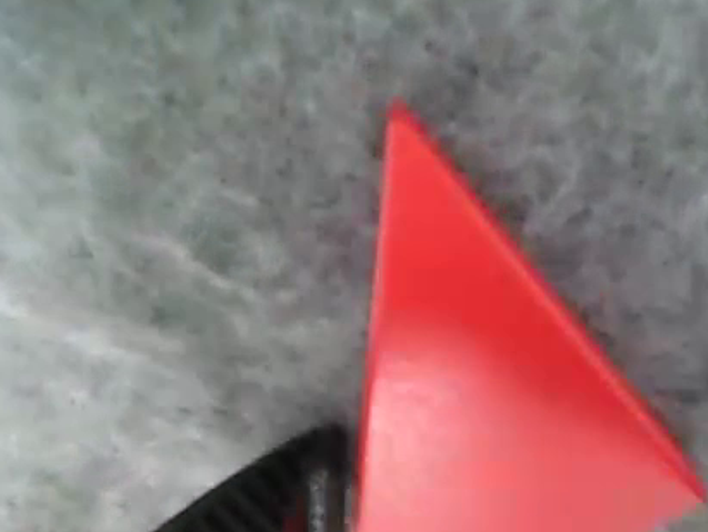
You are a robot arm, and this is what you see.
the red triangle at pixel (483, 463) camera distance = 10.6 cm
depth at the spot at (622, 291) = 10.1 cm
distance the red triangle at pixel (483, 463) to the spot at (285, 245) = 4.1 cm
